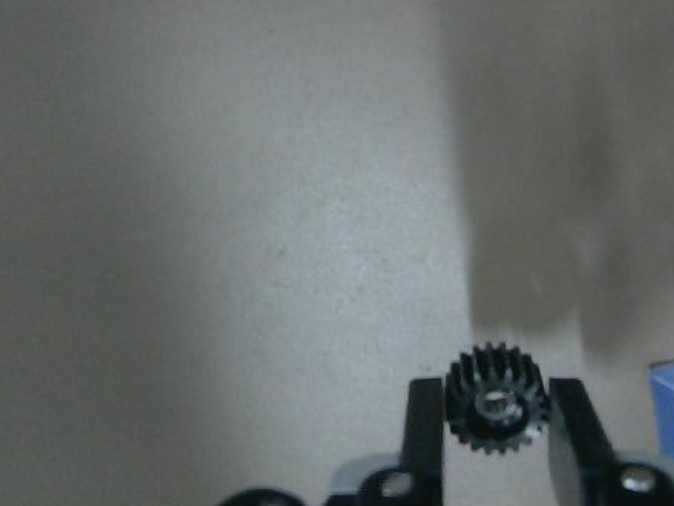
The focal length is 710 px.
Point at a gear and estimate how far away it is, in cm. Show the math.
Pixel: (495, 393)
Opposite edges: (497, 347), (497, 451)
Size in the image = 451 - 347 = 104 px
Actual size ≈ 2.2 cm
Distance from the camera = focal length * actual size / size in the image = 710 * 2.2 / 104 = 15.0 cm
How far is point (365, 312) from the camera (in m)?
0.18
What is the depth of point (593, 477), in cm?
11.7
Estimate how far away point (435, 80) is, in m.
0.17
